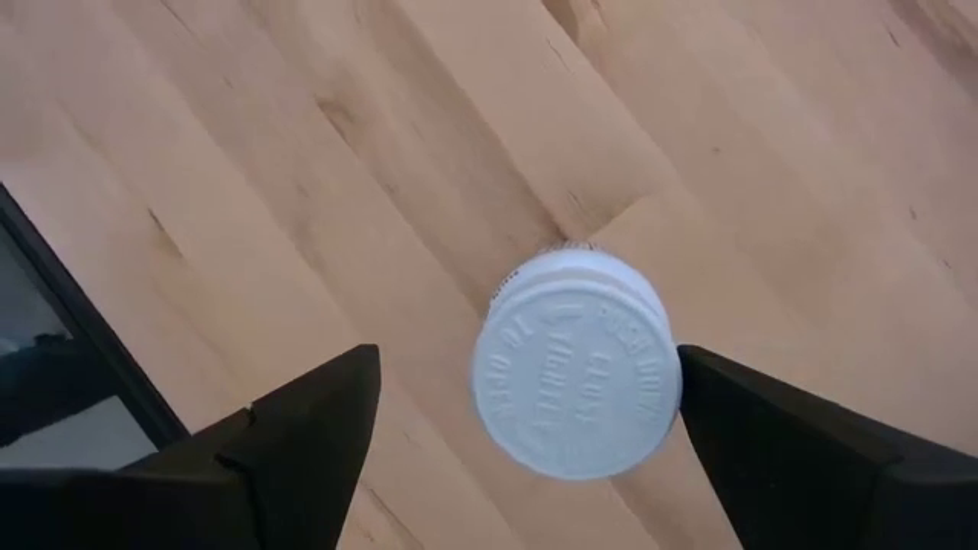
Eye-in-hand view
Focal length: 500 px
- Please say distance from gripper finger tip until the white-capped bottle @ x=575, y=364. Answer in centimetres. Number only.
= 1.4
